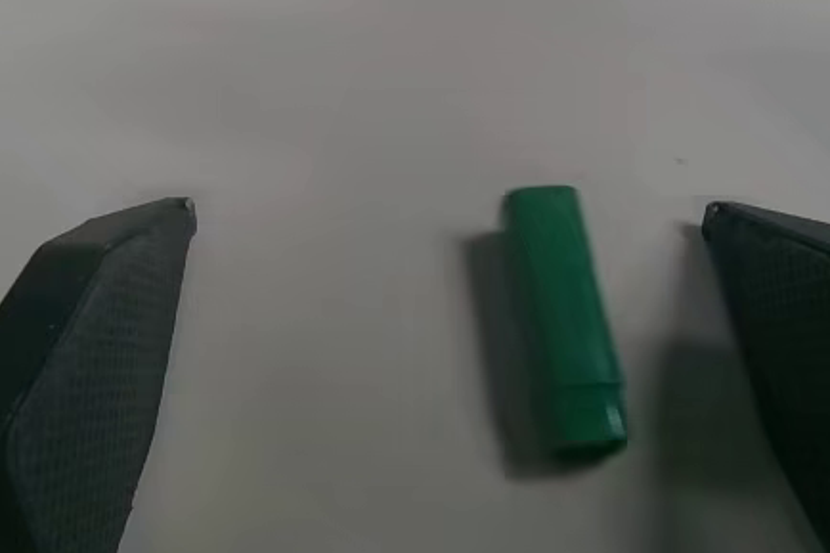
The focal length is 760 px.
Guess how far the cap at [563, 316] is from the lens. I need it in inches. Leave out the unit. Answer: 3.5
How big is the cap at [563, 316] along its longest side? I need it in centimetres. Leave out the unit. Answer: 3.4
